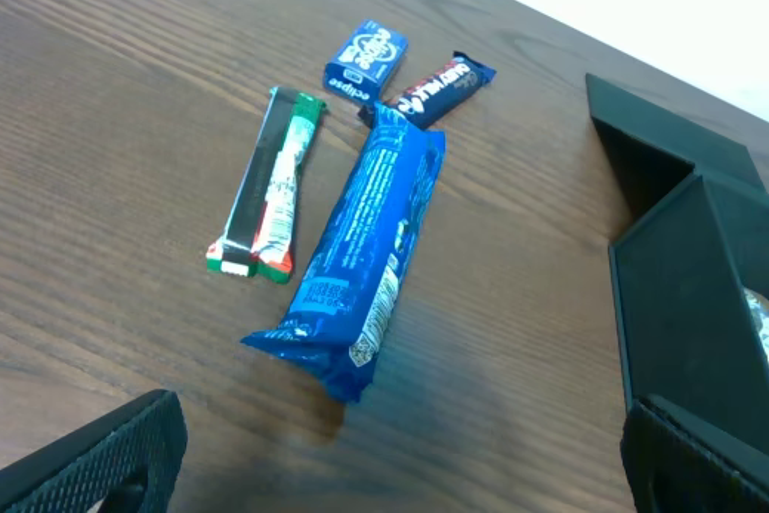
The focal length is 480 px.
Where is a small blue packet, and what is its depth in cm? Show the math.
Position in the image: (358, 70)
Edges: (342, 49), (389, 76)
Size in pixels = sqrt((389 - 342)^2 + (76 - 49)^2) = 54 px
Physical size ≈ 3.8 cm
Depth = focal length * physical size / size in pixels = 480 * 3.8 / 54 = 33.8 cm
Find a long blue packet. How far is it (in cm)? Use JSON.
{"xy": [326, 337], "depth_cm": 18.6}
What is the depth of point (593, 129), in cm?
43.1
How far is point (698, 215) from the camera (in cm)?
26.6
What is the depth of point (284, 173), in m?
0.249
